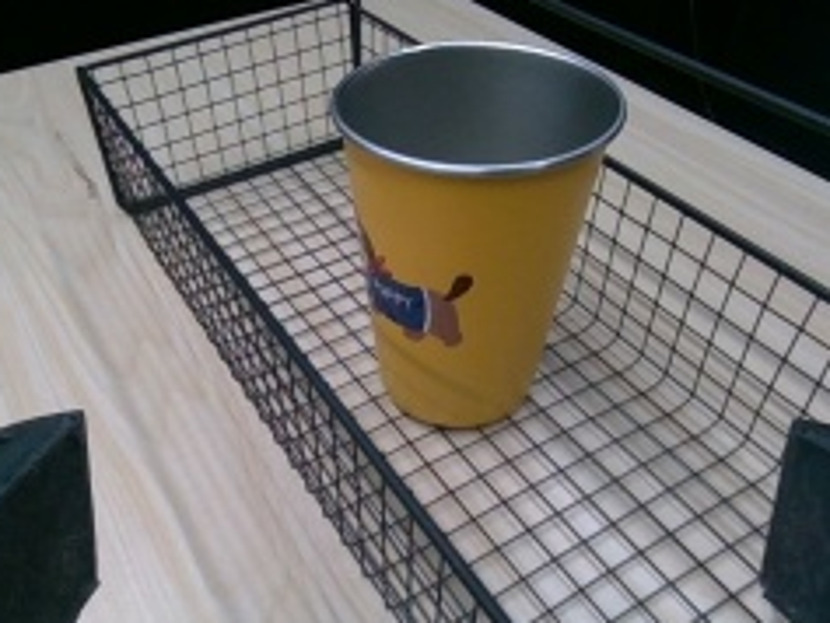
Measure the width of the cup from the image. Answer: 69 mm
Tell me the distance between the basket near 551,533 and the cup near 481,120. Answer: 145 mm
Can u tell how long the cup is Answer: 121 mm
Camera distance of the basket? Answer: 252 mm
